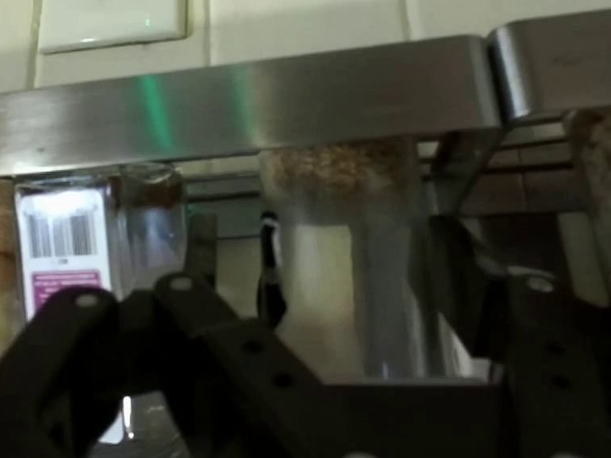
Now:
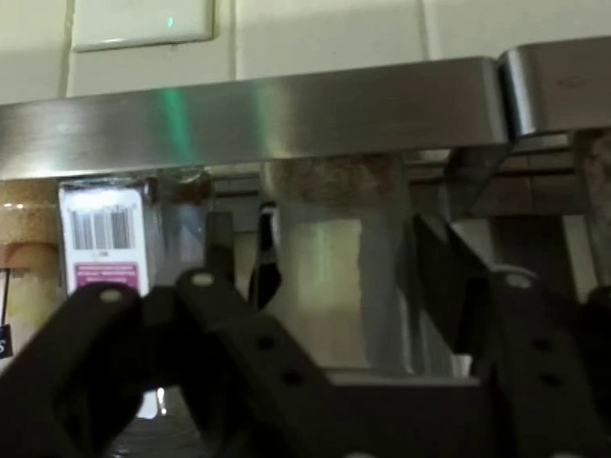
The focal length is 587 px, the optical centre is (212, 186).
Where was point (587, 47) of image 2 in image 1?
[582, 22]
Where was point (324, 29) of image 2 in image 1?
[302, 24]
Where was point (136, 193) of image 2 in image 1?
[97, 194]
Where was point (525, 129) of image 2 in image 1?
[519, 110]
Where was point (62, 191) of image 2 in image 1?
[19, 195]
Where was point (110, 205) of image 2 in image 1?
[70, 208]
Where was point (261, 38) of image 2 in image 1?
[237, 35]
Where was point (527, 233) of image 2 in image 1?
[521, 232]
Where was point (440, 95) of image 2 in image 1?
[425, 77]
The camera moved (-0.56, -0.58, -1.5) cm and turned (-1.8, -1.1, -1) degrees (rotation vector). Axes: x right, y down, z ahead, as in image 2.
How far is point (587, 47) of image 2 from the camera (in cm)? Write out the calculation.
Same point in image 1: (582, 22)
Lens distortion: small
Without the rotation = (582, 22) rotated by (1.8, 1.1, 1) degrees = (605, 6)
Parallax in y = 6 - 47 = -41 px
Pixels from centre = 6 - 186 = -180 px
Depth = (focal length * move down - pixels from centre * move ahead) / parallax = (587 * (-0.58) - (-180) * (-1.5)) / (-41) = (-340.46 - 270) / (-41) = -610.46 / (-41) = 14.9 cm
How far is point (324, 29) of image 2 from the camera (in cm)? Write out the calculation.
Same point in image 1: (302, 24)
Lens distortion: small
Without the rotation = (302, 24) rotated by (1.8, 1.1, 1) degrees = (317, 5)
Parallax in y = 5 - 29 = -24 px
Pixels from centre = 5 - 186 = -181 px
Depth = (focal length * move down - pixels from centre * move ahead) / parallax = (587 * (-0.58) - (-181) * (-1.5)) / (-24) = (-340.46 - 271.5) / (-24) = -611.96 / (-24) = 25.5 cm
